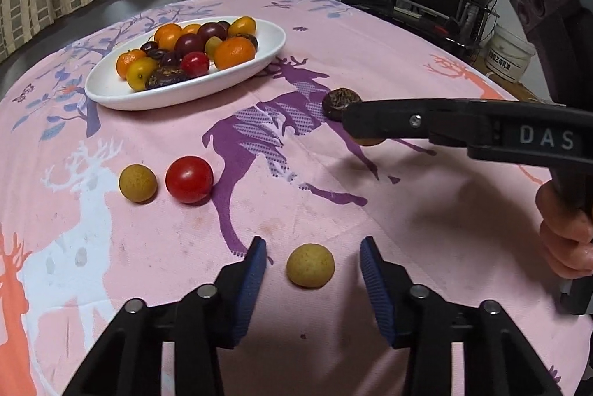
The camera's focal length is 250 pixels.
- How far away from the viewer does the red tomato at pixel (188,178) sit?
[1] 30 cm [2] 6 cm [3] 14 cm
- [3] 14 cm
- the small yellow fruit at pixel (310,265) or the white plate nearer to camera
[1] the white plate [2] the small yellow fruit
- [2] the small yellow fruit
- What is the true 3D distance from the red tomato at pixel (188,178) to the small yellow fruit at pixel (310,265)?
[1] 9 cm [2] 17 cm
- [1] 9 cm
